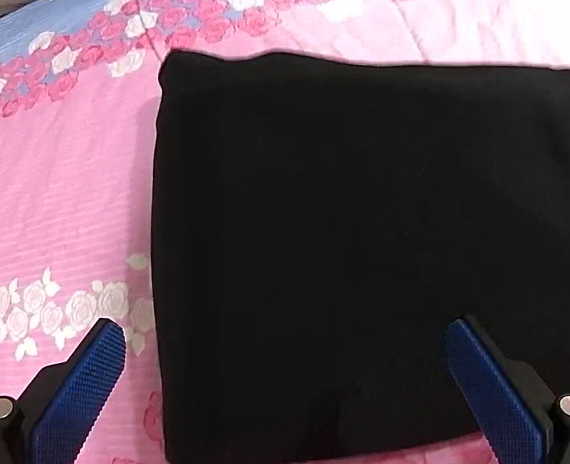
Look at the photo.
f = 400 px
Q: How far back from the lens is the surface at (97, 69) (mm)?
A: 326 mm
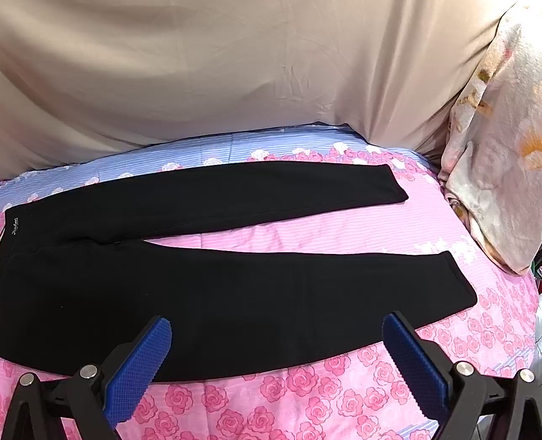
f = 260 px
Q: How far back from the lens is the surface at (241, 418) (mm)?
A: 238 mm
